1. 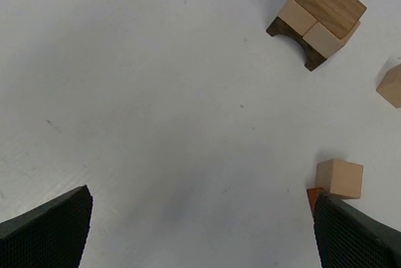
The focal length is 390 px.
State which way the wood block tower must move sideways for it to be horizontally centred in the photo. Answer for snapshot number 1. left
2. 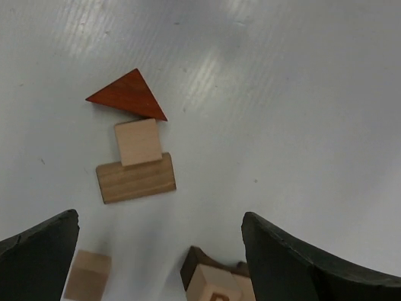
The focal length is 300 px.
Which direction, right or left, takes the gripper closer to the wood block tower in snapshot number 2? left
